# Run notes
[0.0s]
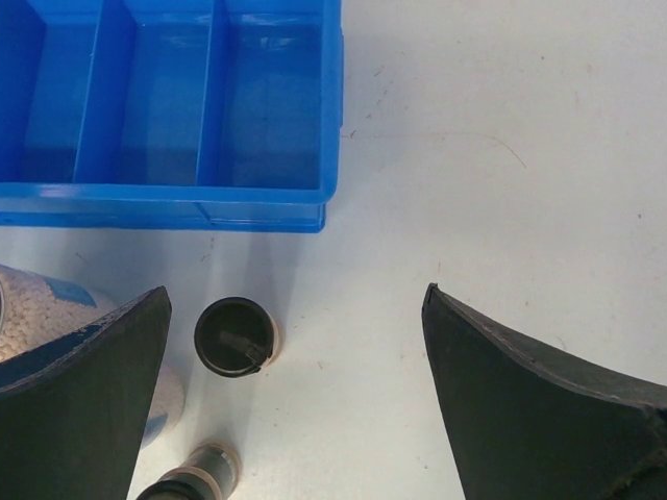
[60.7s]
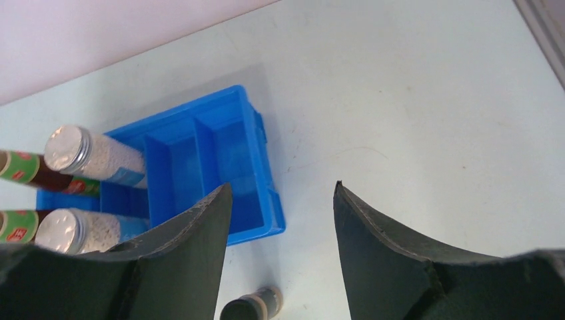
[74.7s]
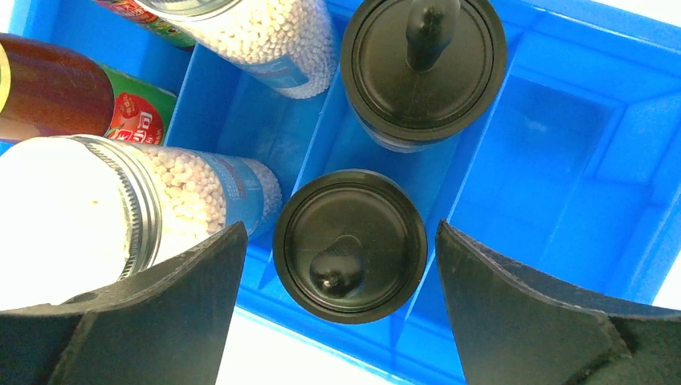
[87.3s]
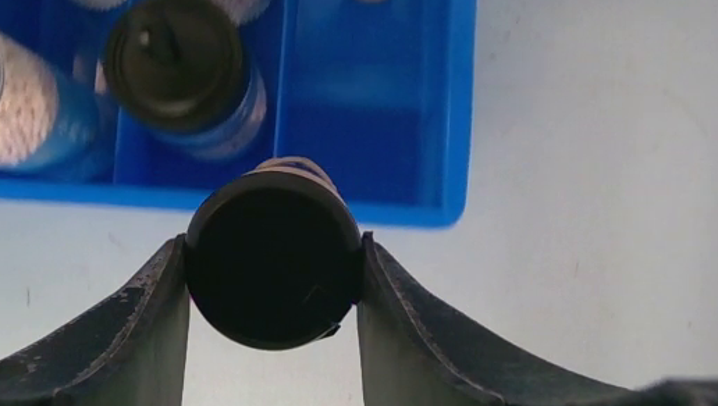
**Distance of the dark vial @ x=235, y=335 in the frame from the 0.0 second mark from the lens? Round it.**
9 in.

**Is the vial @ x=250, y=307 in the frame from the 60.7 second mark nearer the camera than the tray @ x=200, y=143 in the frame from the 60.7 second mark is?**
Yes.

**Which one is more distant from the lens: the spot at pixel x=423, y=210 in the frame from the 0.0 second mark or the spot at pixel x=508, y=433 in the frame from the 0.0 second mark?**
The spot at pixel x=423, y=210 in the frame from the 0.0 second mark.

